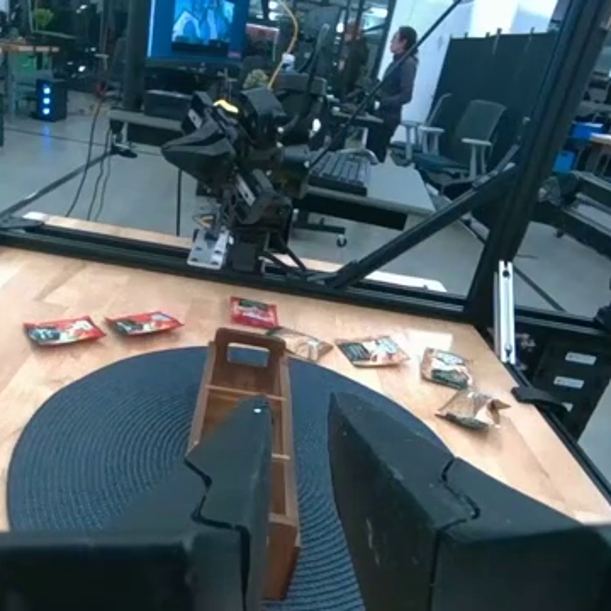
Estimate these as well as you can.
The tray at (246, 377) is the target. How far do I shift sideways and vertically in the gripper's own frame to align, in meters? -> left by 0.008 m, then down by 0.187 m
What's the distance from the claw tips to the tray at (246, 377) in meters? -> 0.425 m
